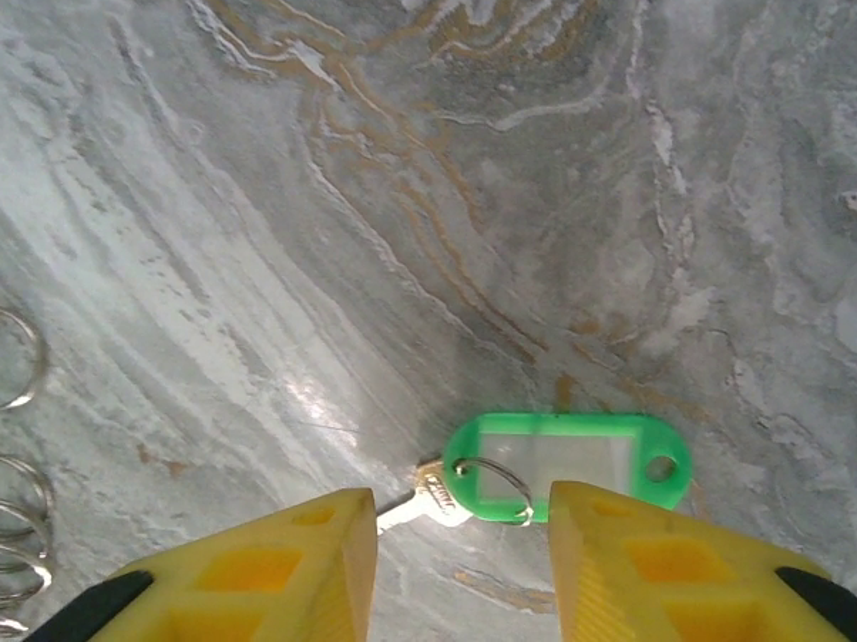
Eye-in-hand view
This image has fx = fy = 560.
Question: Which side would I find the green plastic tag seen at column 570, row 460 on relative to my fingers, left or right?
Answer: To grasp the green plastic tag seen at column 570, row 460, the jaws have to slide right.

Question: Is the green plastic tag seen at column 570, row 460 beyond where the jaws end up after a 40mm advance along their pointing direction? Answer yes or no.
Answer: No.

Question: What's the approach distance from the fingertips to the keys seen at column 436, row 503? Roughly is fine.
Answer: Looking down the gripper's axis, the fingertips are behind the keys seen at column 436, row 503 by 0.02m.

